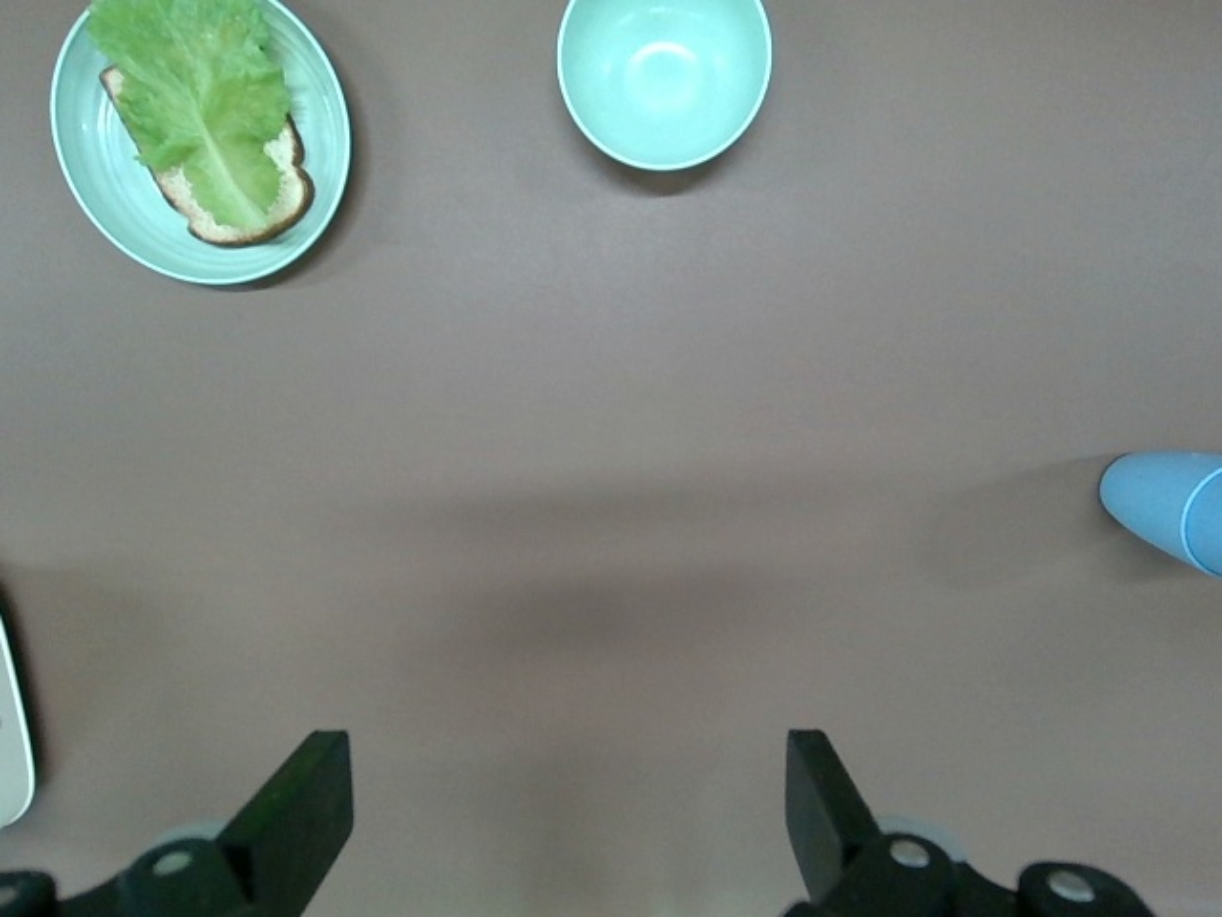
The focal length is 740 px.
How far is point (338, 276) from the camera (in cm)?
54.0
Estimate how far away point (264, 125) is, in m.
0.495
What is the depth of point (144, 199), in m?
0.521
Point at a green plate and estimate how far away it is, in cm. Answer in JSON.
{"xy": [111, 186], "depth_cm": 51.5}
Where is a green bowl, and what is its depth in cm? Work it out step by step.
Pixel: (663, 77)
Edges: (560, 85), (766, 85)
Size in pixels = 766 - 560 = 206 px
Actual size ≈ 13.5 cm
Distance = focal length * actual size / size in pixels = 740 * 13.5 / 206 = 48.5 cm
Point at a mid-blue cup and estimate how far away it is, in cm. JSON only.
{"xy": [1165, 495], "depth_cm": 49.7}
